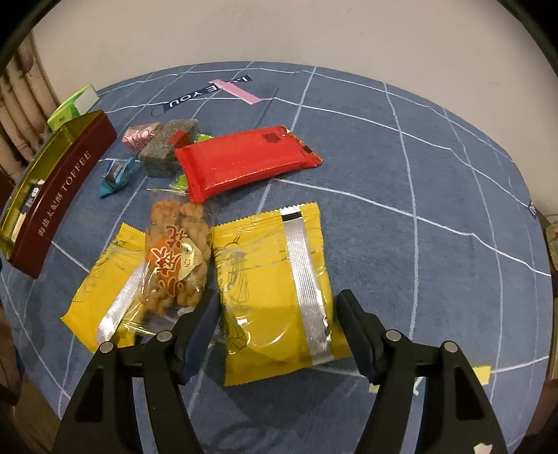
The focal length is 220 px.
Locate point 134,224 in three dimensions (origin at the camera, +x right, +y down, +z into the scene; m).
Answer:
(-0.121, -0.010, 0.152)

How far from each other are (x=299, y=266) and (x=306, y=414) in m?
0.091

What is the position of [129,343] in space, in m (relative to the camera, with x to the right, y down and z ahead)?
(-0.095, 0.068, 0.101)

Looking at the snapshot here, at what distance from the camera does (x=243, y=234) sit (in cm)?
12.5

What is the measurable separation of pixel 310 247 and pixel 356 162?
11.1 cm

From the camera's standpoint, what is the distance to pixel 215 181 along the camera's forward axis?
0.454 feet

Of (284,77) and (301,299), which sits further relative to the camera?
(284,77)

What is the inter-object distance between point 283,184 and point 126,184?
0.158 m

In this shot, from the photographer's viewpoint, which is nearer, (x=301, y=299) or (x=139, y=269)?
(x=301, y=299)

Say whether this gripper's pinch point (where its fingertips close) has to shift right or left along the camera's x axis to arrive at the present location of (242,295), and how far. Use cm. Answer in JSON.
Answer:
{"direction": "left", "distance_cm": 1.9}

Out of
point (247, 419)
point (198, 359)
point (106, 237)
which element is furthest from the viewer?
point (106, 237)

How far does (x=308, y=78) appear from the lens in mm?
261

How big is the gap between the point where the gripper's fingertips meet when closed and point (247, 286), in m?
0.029

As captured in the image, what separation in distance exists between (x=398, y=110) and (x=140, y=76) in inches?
22.49

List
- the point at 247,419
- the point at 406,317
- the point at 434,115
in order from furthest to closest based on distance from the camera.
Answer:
the point at 434,115, the point at 406,317, the point at 247,419

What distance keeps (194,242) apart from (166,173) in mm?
91

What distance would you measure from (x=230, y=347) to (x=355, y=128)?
9.08 inches

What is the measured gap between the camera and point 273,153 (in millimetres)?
162

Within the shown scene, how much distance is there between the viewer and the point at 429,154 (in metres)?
0.191

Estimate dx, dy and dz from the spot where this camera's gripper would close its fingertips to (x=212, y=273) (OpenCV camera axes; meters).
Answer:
(-0.042, -0.014, 0.001)

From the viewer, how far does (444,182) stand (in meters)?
0.173

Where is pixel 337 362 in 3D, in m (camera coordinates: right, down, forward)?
(0.036, 0.074, 0.109)

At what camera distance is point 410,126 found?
0.701 ft

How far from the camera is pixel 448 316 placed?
11.6 cm

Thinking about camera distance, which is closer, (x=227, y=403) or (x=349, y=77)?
(x=227, y=403)

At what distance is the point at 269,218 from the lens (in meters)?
0.130

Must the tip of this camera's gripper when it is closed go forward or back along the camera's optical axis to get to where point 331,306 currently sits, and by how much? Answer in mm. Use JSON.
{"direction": "back", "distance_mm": 30}
